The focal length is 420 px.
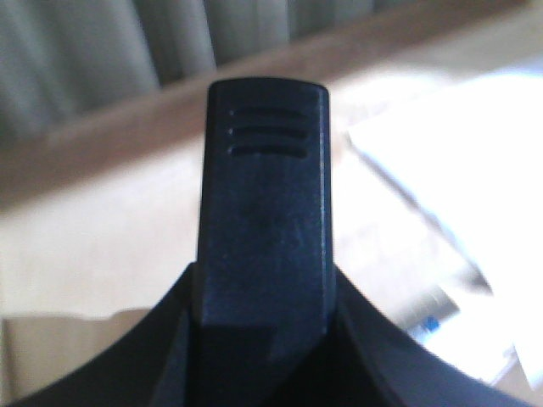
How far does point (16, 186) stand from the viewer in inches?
14.02

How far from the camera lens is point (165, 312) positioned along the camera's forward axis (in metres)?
0.092

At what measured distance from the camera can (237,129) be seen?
10.4 cm

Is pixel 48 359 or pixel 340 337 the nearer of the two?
pixel 340 337

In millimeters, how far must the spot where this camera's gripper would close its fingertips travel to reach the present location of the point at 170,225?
198

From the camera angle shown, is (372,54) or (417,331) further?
(372,54)

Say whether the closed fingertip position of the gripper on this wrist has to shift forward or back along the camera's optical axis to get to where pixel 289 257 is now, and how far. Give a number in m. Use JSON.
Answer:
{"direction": "back", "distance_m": 0.026}

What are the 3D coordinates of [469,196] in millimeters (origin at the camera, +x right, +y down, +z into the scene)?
(146, 8, 294)

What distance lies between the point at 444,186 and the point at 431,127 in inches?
2.64

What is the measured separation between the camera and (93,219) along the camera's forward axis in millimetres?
321

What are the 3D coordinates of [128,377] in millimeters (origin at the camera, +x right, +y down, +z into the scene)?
(-21, 31, 68)

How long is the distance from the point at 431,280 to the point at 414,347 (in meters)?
0.194

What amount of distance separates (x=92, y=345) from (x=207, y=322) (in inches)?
7.60

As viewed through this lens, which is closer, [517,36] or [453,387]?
[453,387]

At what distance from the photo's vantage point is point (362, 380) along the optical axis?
8.1 centimetres

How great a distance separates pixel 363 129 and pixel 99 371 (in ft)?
1.041

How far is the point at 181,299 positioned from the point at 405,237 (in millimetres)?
210

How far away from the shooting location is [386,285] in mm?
254

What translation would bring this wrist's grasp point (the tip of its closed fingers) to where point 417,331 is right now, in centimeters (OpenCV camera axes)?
(8.7, 5.2, 11.2)

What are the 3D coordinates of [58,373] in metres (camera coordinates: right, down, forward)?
(-0.115, 0.108, 0.240)

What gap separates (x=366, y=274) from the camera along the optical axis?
26.0cm

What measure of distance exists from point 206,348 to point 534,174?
301 millimetres

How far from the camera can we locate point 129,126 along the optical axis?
1.318ft

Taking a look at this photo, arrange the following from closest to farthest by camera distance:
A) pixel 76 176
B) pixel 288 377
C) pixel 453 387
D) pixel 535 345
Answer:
pixel 453 387, pixel 288 377, pixel 535 345, pixel 76 176

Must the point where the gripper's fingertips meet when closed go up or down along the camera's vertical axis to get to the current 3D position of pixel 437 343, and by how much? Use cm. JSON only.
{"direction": "down", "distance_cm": 5.5}

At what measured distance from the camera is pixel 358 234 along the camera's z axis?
0.281 meters

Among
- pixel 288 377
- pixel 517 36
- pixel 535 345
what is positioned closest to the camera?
pixel 288 377
